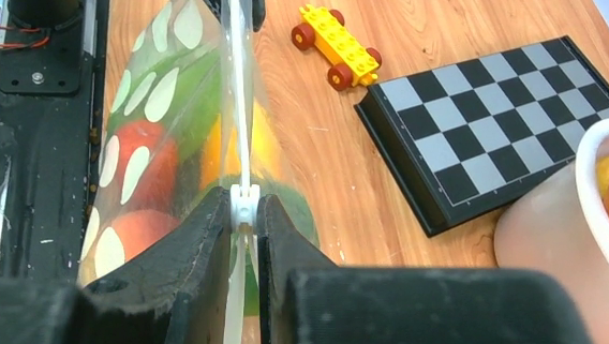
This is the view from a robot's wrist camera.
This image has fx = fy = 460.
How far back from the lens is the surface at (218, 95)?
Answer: It's roughly 17.3 centimetres from the lens.
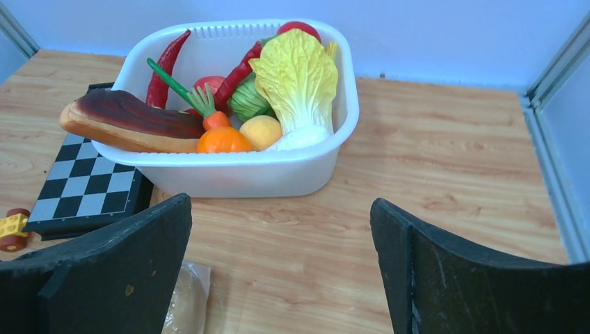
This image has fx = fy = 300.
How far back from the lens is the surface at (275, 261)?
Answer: It's roughly 41.2 centimetres from the lens.
